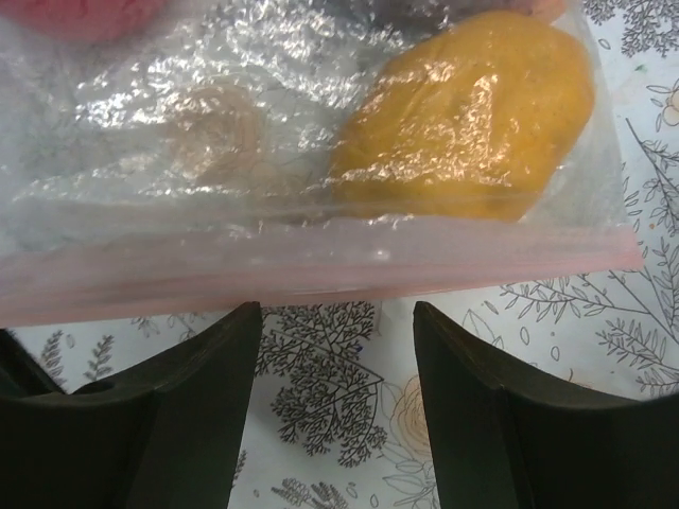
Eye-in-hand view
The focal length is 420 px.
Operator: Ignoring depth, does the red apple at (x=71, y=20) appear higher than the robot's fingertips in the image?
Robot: Yes.
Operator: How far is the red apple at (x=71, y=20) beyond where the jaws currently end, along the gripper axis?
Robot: About 9.1 centimetres, forward only.
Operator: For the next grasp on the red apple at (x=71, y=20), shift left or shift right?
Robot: Left.
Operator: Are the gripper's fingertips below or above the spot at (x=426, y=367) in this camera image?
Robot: In the camera image, the gripper's fingertips are above the spot at (x=426, y=367).
